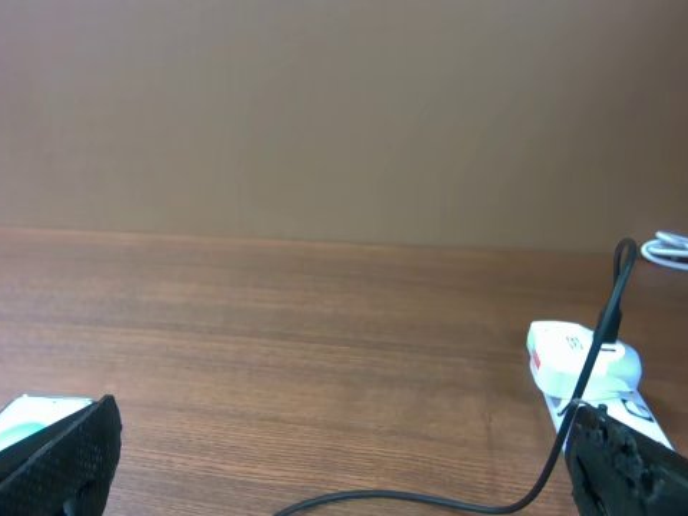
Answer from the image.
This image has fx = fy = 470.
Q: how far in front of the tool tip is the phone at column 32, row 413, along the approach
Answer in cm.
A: ~18.8 centimeters
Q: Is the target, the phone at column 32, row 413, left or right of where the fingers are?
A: left
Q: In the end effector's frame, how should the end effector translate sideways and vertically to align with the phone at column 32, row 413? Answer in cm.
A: left 23.2 centimeters / down 17.5 centimeters
